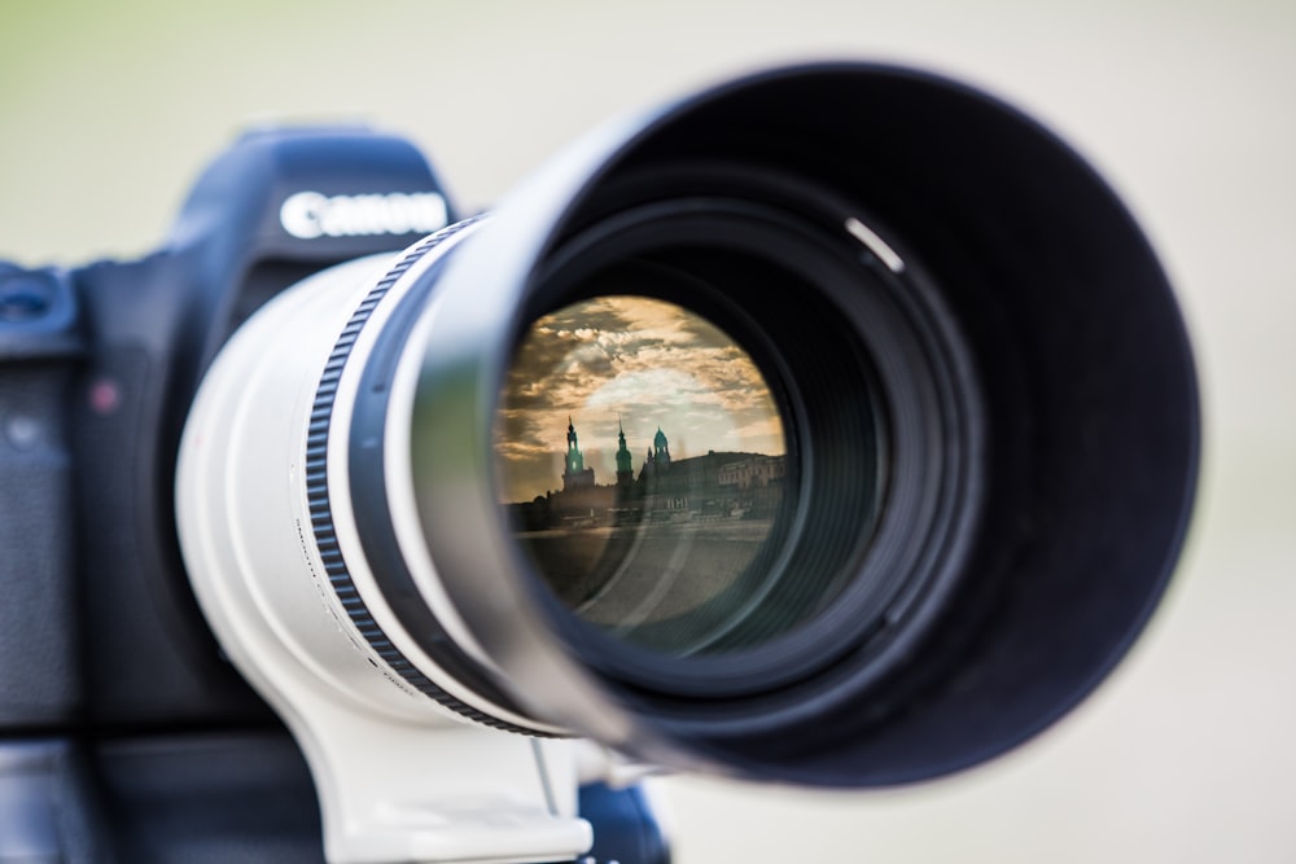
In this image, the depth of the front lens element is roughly 17.5 inches.
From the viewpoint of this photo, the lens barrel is 17.5 inches away.
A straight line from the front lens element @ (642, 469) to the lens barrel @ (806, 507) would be 1.1 inches long.
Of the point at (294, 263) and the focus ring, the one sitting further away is the point at (294, 263).
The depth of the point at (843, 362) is 17.5 inches.
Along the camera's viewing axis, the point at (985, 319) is 17.4 inches out.
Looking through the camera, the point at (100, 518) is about 20.9 inches away.
